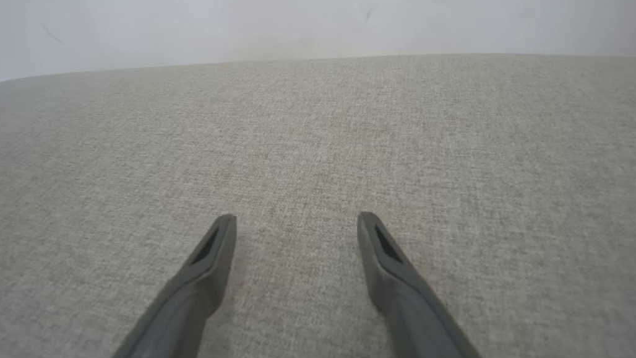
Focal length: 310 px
From the camera's viewpoint, the farther of the spot at pixel (617,144) and the spot at pixel (534,308) is the spot at pixel (617,144).
From the camera's viewpoint, the farther of the spot at pixel (451,36) and the spot at pixel (341,145) is the spot at pixel (451,36).
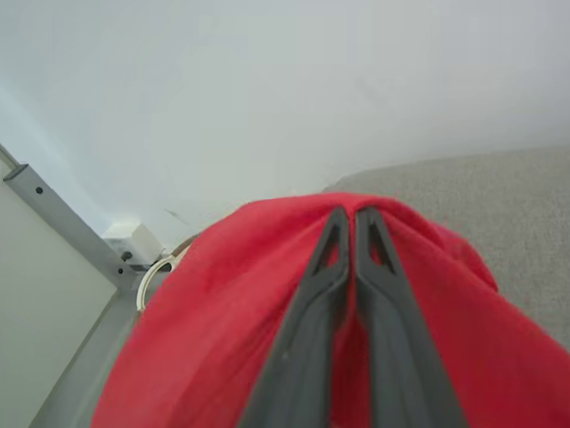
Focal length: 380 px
From the camera's viewpoint, the farther of the spot at pixel (10,203) and the spot at pixel (368,125) is the spot at pixel (10,203).
From the camera's viewpoint, the farther of the spot at pixel (246,166) and the spot at pixel (508,251) is the spot at pixel (246,166).
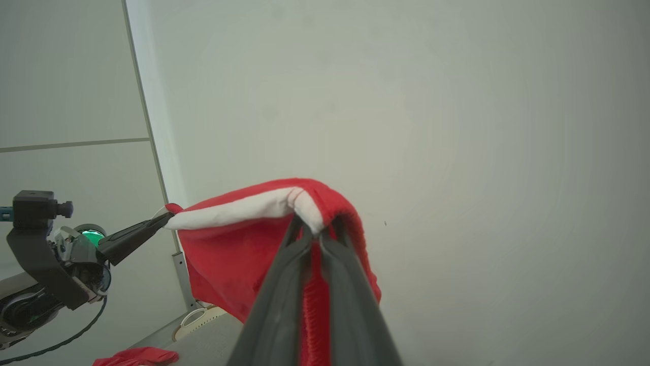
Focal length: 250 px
From the camera's viewpoint, the farther of the spot at pixel (516,194) and the spot at pixel (391,216) is the spot at pixel (391,216).
